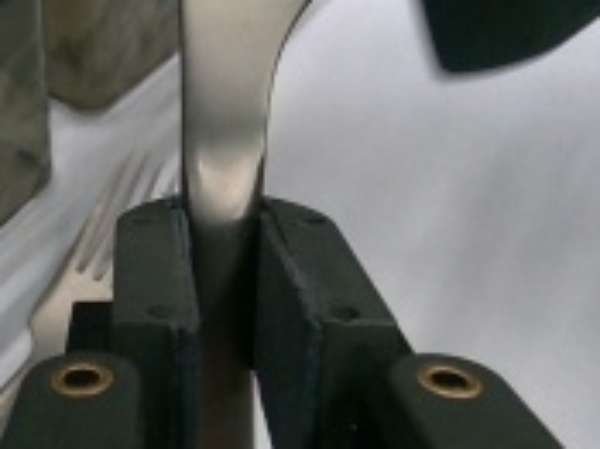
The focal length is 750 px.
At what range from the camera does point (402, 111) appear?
0.955 ft

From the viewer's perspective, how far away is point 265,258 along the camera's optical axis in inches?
3.54

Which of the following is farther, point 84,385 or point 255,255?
point 255,255

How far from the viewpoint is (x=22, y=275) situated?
0.676 feet

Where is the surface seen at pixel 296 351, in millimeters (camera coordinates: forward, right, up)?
(76, -1, -13)

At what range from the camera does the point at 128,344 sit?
7.0cm

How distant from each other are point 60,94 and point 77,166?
0.03m

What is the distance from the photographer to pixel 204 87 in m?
0.10

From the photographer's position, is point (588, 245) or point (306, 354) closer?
point (306, 354)

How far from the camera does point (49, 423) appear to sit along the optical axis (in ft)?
0.19

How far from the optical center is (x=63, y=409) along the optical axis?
59 millimetres

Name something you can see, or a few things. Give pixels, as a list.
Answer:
- metal fork (77, 286)

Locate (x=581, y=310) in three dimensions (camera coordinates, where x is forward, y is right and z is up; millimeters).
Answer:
(243, 82, -26)

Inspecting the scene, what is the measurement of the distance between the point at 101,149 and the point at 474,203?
12.7cm

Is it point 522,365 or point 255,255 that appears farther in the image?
point 522,365

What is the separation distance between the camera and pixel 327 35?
0.32 metres

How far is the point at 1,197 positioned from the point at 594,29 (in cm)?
26.8

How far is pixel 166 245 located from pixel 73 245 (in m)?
0.14
